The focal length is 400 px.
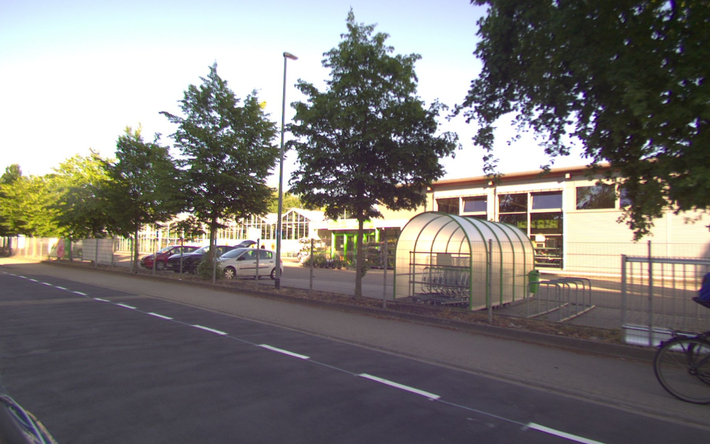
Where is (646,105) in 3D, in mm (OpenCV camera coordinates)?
(3822, -1486, 5295)

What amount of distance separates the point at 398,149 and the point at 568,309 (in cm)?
661

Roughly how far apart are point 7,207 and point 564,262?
41.1m

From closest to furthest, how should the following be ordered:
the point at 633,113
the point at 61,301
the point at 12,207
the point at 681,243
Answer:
the point at 633,113 < the point at 61,301 < the point at 681,243 < the point at 12,207

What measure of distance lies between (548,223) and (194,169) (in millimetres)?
39885

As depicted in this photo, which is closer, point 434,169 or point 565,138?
point 565,138

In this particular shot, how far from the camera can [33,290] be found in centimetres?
1220

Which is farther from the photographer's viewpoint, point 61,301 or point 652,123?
point 61,301

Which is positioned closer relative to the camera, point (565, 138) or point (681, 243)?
point (565, 138)

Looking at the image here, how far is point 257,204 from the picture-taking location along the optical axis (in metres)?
14.9

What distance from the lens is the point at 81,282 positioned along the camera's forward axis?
16706 millimetres

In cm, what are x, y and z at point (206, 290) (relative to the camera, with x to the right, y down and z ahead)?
(-501, 224, 1343)

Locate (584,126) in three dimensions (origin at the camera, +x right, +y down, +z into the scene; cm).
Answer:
(424, -171, 743)

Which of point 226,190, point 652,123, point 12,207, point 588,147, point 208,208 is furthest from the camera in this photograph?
point 12,207

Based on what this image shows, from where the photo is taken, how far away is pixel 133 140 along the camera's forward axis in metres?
20.2

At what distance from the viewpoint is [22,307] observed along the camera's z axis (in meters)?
8.95

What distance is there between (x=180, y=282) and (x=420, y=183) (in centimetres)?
1008

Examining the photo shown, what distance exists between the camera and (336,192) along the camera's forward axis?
401 inches

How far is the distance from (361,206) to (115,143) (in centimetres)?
1537

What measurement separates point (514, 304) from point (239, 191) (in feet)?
33.9

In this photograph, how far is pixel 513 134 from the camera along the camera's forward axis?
8.12 meters

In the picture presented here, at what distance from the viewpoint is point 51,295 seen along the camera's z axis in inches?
448

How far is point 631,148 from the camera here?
352 inches
